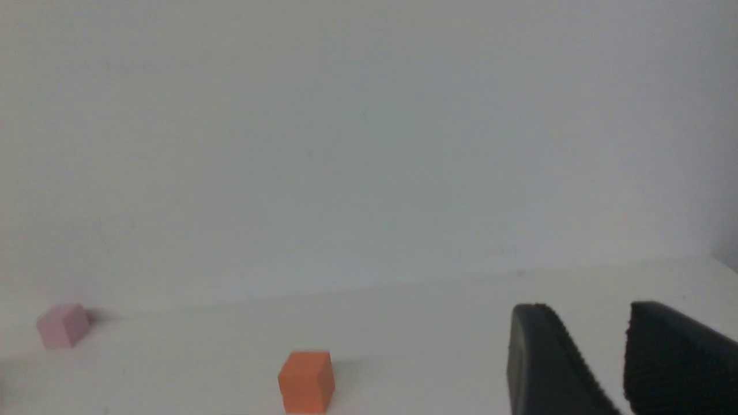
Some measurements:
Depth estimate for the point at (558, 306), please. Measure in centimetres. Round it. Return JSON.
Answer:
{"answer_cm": 53}
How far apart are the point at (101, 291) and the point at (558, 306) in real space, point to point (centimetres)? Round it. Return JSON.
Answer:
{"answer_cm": 53}
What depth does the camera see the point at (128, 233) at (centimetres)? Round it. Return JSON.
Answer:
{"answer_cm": 61}
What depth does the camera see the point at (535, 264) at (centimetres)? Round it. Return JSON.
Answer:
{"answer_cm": 61}
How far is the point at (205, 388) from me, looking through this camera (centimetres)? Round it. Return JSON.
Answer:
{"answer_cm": 48}
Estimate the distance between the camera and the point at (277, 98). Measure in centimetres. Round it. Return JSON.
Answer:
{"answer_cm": 55}
